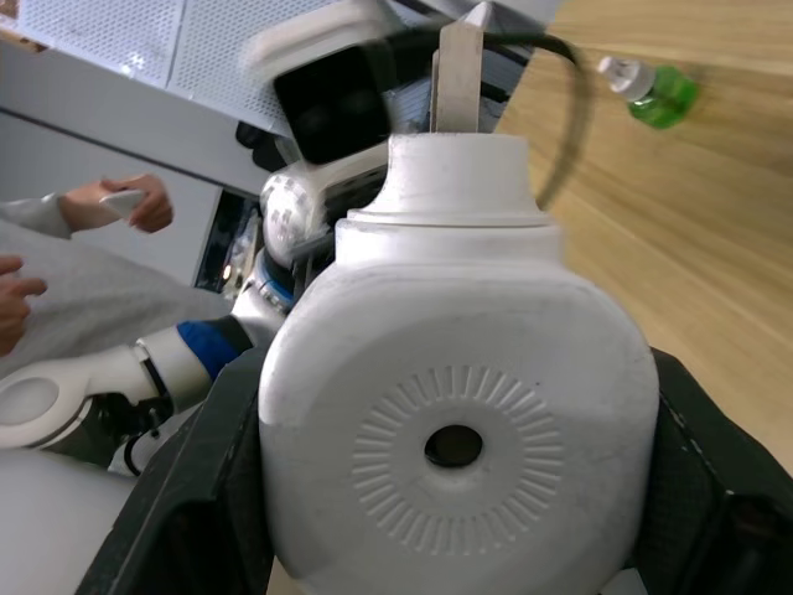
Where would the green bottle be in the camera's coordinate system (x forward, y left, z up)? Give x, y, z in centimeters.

(37.9, -20.7, 16.2)

